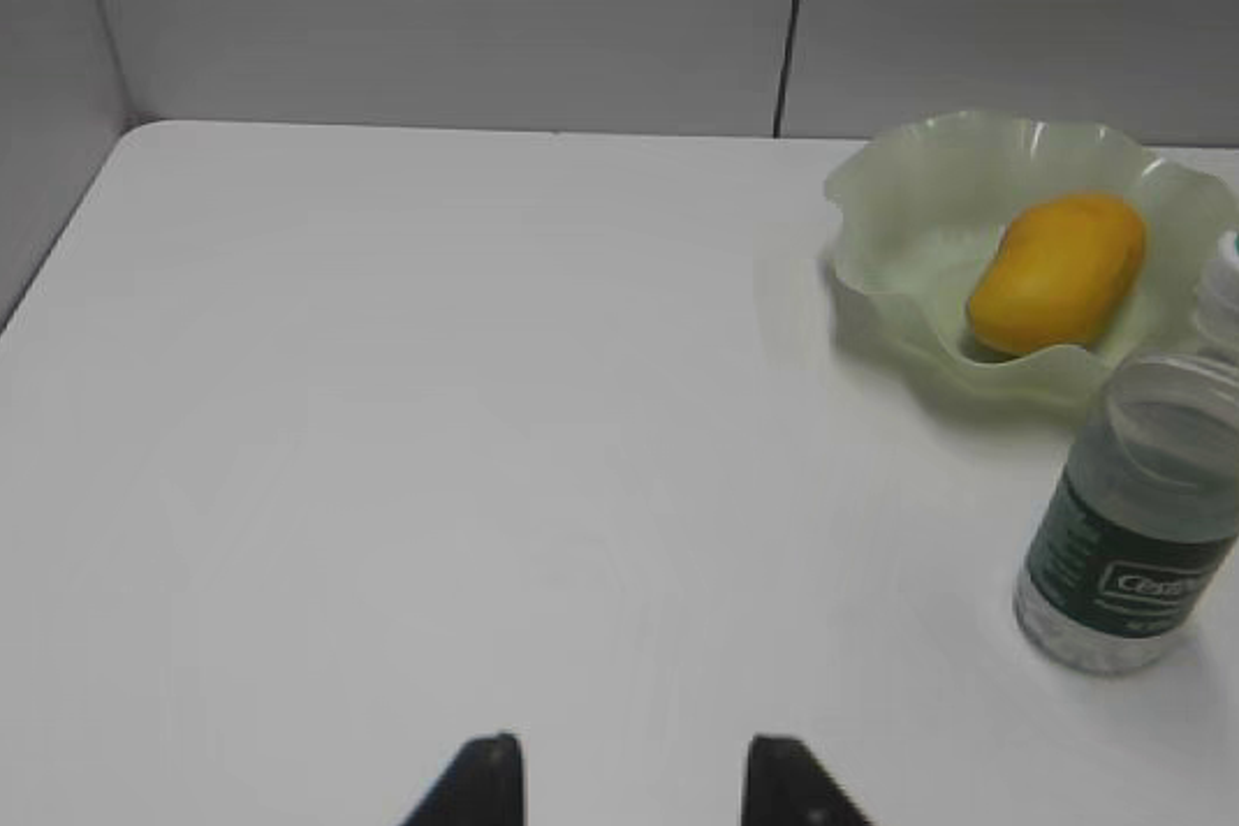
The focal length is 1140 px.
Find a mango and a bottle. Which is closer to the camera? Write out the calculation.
Mango: pixel (1059, 276), depth ≈ 52.8 cm
Bottle: pixel (1168, 473), depth ≈ 36.2 cm
Comparison: 36.2 < 52.8
Closer: bottle
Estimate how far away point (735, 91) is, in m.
0.69
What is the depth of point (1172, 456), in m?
0.36
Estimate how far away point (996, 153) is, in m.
0.62
